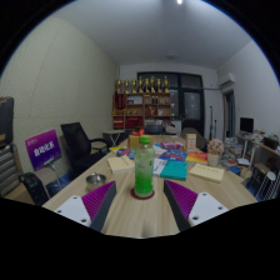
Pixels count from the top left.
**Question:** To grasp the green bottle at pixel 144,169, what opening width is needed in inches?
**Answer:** Approximately 2.0 inches

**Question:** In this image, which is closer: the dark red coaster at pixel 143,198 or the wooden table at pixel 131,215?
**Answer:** The wooden table

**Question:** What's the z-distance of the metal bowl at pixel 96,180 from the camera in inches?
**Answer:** Approximately 13.6 inches

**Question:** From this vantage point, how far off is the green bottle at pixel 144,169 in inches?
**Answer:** Approximately 12.1 inches

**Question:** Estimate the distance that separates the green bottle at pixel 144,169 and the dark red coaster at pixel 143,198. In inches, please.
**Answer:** Approximately 4.6 inches

